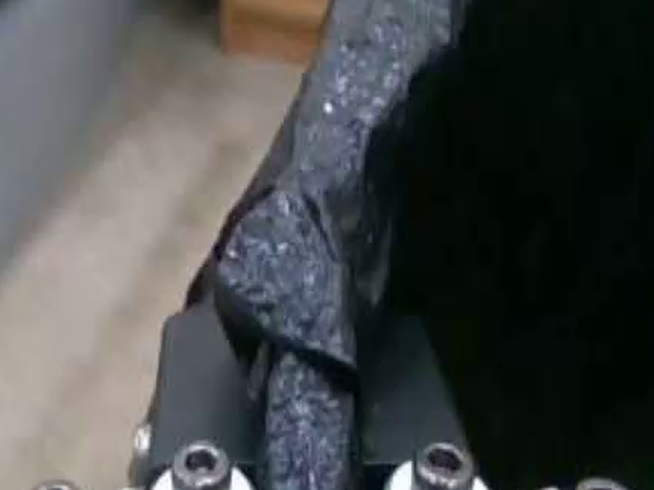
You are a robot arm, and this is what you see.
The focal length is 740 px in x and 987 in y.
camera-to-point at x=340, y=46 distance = 12.1 cm
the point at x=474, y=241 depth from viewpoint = 17.8 cm
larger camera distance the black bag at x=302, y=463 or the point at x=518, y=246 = the point at x=518, y=246
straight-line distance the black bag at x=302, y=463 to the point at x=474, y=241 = 9.3 cm
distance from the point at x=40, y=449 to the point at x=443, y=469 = 57.7 cm
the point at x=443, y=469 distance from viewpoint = 9.7 cm
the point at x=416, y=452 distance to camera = 9.5 cm
